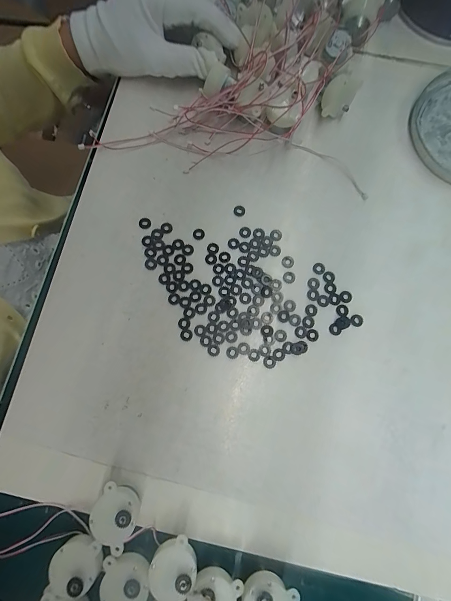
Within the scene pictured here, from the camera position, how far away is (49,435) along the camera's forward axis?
9.32 inches

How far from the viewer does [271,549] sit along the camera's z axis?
0.734 feet

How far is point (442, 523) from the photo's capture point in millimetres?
225

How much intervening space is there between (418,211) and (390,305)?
9.2cm

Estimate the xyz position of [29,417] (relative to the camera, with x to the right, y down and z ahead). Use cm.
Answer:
(-15.8, 9.4, 23.7)

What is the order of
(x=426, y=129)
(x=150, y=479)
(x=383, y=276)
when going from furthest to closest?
1. (x=426, y=129)
2. (x=383, y=276)
3. (x=150, y=479)

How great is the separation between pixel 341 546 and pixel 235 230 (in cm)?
26.8

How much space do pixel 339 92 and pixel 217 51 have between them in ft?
0.39

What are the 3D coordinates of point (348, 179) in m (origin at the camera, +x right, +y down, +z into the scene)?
(0.117, -0.116, 0.280)

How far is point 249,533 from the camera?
225 mm

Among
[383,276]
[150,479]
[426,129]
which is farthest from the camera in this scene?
[426,129]

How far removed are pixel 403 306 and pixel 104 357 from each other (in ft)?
0.86

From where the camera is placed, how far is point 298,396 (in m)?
0.25

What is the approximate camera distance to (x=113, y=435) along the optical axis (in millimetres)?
237

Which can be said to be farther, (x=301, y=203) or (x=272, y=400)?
(x=301, y=203)

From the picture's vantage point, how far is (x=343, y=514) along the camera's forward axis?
0.23 m

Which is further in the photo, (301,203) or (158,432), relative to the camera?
(301,203)

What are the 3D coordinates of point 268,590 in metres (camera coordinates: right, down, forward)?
(0.029, 0.194, 0.197)

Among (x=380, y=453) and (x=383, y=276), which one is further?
(x=383, y=276)

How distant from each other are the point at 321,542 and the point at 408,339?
6.93 inches

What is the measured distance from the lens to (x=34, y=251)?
275 mm

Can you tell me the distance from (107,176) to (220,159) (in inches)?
4.20

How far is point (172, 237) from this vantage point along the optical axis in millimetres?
269
